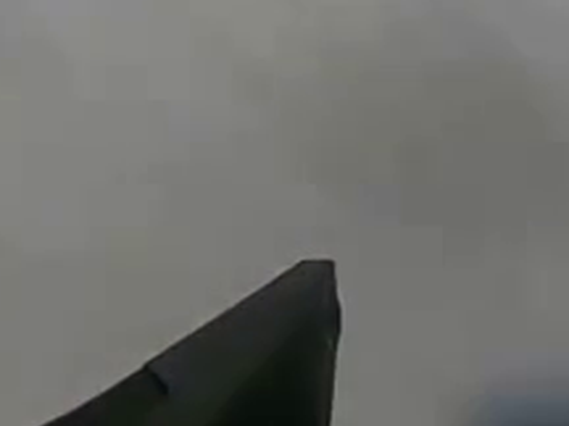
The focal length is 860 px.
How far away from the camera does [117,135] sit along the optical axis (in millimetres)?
174

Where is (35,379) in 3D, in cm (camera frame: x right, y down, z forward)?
(-5.1, 3.5, 19.6)

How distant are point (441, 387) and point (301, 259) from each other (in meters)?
0.04

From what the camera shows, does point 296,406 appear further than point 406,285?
No

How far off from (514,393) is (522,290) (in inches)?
0.82

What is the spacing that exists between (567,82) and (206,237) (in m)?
0.08

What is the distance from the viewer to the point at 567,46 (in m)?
0.14

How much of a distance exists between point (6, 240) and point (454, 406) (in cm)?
9.8

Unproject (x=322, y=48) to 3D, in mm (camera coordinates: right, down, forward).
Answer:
(8, -30, 156)

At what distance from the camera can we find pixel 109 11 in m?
0.17

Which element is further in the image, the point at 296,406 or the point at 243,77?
the point at 243,77

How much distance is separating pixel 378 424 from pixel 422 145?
0.189 feet

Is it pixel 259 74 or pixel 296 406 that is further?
pixel 259 74

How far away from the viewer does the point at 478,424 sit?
165mm

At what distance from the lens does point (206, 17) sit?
162mm

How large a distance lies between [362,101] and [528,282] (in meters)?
0.05

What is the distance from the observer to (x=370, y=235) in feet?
0.53

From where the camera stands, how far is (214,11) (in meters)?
0.16

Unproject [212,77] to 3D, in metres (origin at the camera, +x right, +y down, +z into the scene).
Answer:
(-0.013, -0.026, 0.165)

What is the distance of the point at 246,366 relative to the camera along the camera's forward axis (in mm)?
76

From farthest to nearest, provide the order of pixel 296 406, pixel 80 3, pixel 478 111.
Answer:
pixel 80 3
pixel 478 111
pixel 296 406

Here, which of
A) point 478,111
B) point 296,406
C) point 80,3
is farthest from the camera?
point 80,3

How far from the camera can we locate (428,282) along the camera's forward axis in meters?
0.16
